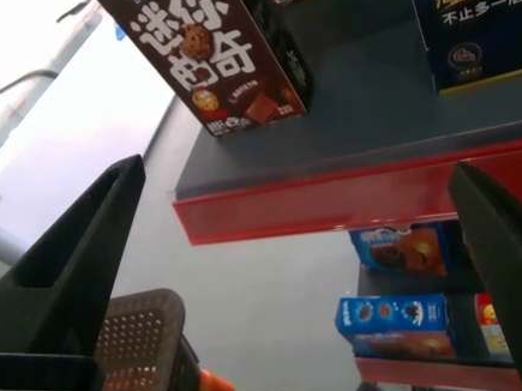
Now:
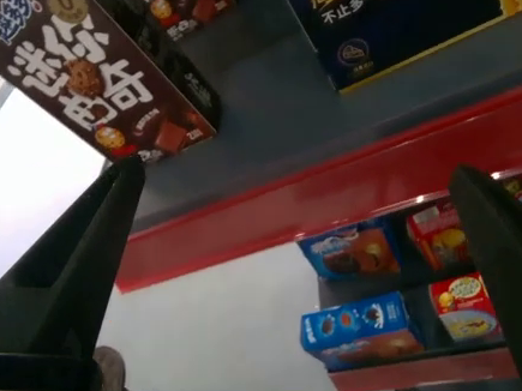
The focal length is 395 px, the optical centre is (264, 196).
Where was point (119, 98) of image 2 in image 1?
[223, 66]
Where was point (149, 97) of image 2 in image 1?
[251, 69]
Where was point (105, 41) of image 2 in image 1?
[224, 10]
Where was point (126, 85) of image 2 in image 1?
[233, 54]
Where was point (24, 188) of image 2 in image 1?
[88, 130]
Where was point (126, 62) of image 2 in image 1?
[238, 33]
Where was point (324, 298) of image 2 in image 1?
[363, 286]
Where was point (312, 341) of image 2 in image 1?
[347, 324]
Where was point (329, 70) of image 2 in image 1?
[434, 69]
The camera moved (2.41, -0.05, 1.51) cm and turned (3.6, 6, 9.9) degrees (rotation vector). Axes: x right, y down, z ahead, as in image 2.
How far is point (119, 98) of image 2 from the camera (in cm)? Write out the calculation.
Same point in image 1: (223, 66)
Lens distortion: small
Corrected for the turn = (223, 66) rotated by (-3.6, -6, -9.9) degrees = (162, 103)
Parallax in x = 162 - 119 = 43 px
Pixels from centre = 162 - 264 = -102 px
Depth = (focal length * move right - pixels from centre * move ahead) / parallax = (395 * 2.41 - (-102) * 1.51) / 43 = (951.95 - (-154.02)) / 43 = 1105.97 / 43 = 25.7 cm
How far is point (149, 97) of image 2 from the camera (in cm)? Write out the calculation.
Same point in image 1: (251, 69)
Lens distortion: small
Corrected for the turn = (251, 69) rotated by (-3.6, -6, -9.9) degrees = (191, 102)
Parallax in x = 191 - 149 = 42 px
Pixels from centre = 191 - 264 = -73 px
Depth = (focal length * move right - pixels from centre * move ahead) / parallax = (395 * 2.41 - (-73) * 1.51) / 42 = (951.95 - (-110.23)) / 42 = 1062.18 / 42 = 25.3 cm
